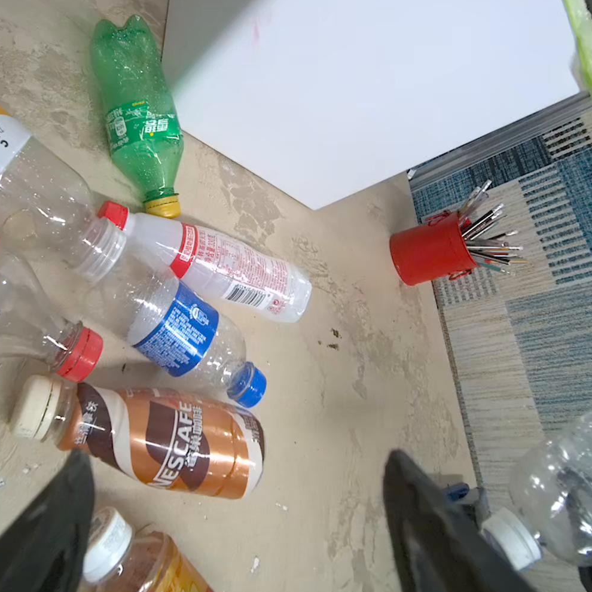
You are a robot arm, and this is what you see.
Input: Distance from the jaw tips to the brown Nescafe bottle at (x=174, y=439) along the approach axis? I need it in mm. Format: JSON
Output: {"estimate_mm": 111}
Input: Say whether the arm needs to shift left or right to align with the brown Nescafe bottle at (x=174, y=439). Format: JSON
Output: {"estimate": "left"}
